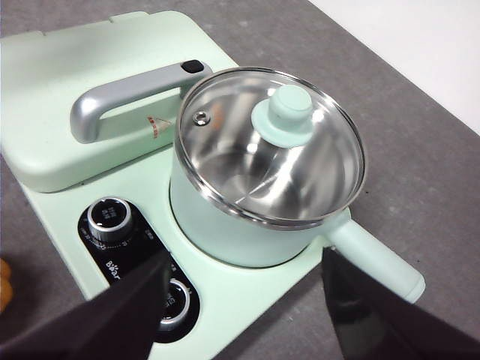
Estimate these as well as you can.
1. The lid at pixel (287, 133) — how wide is it in reality?
Just about 15.2 centimetres.
